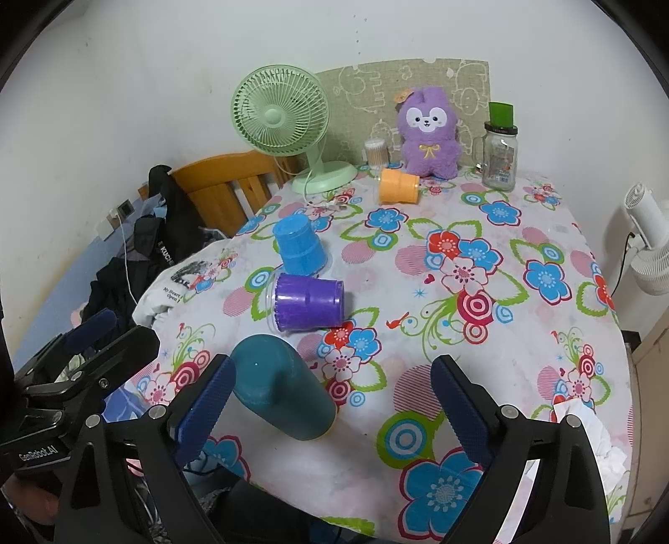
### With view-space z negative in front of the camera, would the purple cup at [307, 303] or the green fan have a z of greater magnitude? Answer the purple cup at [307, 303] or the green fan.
the green fan

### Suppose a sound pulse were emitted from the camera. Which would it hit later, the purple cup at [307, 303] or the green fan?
the green fan

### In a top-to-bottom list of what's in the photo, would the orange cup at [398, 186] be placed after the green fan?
yes

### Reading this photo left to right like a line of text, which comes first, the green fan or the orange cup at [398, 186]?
the green fan

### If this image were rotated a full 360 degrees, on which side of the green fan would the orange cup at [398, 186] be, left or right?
right

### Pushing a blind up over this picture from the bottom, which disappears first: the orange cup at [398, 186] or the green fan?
the orange cup

